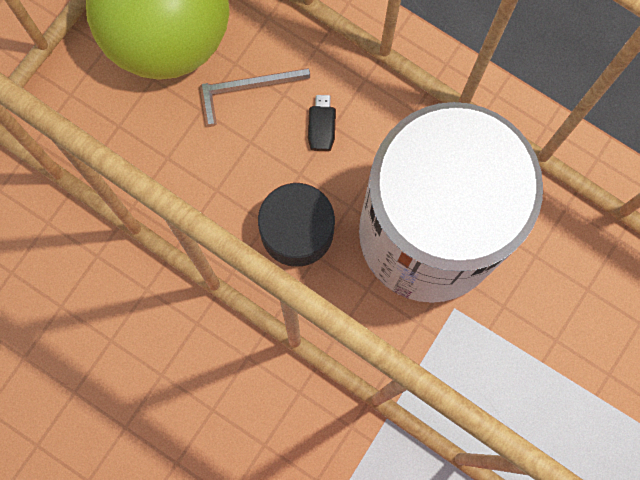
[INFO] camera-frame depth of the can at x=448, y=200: 0.441m
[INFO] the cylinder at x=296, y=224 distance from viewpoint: 0.523m
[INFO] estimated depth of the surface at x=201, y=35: 0.518m
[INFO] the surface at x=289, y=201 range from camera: 0.525m
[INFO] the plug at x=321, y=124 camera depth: 0.554m
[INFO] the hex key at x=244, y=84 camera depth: 0.560m
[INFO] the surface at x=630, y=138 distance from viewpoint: 1.232m
